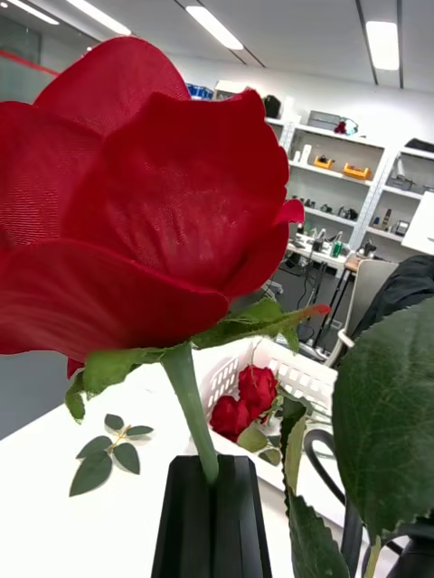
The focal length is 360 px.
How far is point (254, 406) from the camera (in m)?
0.640
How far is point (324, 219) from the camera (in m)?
5.356
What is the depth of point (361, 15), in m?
3.639
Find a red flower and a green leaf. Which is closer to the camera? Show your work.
Red flower: pixel (230, 418), depth ≈ 61.1 cm
Green leaf: pixel (94, 470), depth ≈ 51.2 cm
Compare the depths: 51.2 < 61.1
Closer to the camera: green leaf
